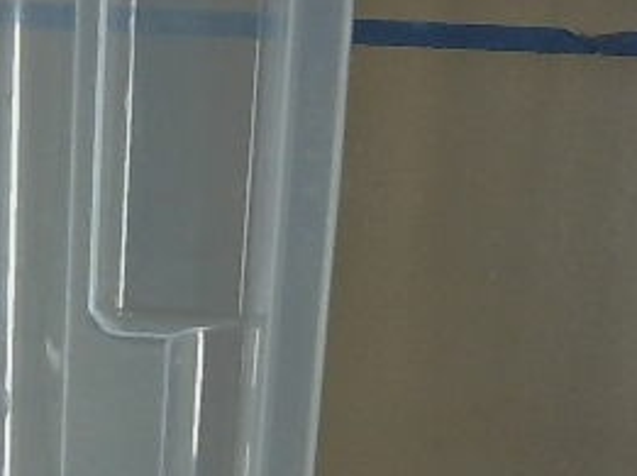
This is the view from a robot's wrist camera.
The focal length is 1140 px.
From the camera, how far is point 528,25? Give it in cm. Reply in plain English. Seen from the camera, point 528,25 lies at a depth of 44.9 cm.
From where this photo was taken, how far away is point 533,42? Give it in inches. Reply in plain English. In this image, the depth of point 533,42 is roughly 17.8 in.
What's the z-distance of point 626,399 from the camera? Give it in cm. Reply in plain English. Point 626,399 sits 49.7 cm from the camera.
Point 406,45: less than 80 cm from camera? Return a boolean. true
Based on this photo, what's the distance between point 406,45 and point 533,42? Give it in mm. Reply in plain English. Between point 406,45 and point 533,42, the distance is 50 mm.
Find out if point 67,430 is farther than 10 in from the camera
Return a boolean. true
